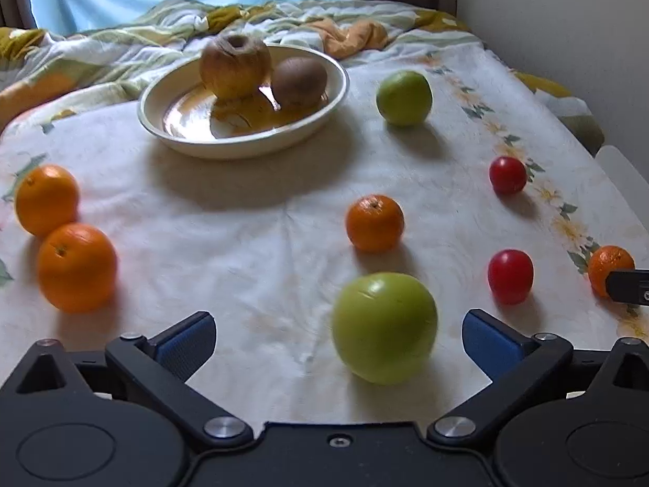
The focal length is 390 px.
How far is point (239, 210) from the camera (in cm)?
26.5
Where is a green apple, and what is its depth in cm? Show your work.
Location: (385, 314)
Opposite edges: (332, 328), (436, 328)
Span in the image = 436 − 332 = 104 px
Physical span ≈ 4.5 cm
Depth = focal length × physical span ÷ span in the image = 390 × 4.5 ÷ 104 = 16.9 cm
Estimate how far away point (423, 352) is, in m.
0.162
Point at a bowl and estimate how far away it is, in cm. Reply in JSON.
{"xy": [176, 109], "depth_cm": 34.4}
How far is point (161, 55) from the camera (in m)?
0.788
